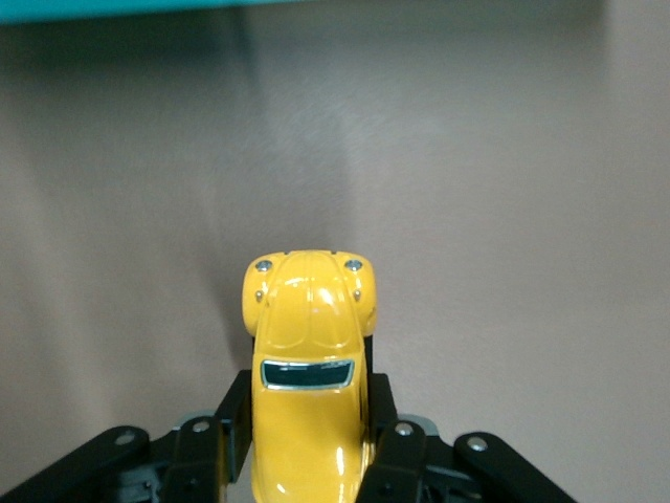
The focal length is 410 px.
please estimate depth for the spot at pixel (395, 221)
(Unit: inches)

7.9 in.

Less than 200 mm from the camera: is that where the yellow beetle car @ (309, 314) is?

Yes.

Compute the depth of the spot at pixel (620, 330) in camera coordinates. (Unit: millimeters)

224 mm.

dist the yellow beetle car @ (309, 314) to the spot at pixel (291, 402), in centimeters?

2.8 cm.

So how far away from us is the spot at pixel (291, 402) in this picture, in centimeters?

12.8 cm.

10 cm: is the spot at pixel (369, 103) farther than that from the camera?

Yes.

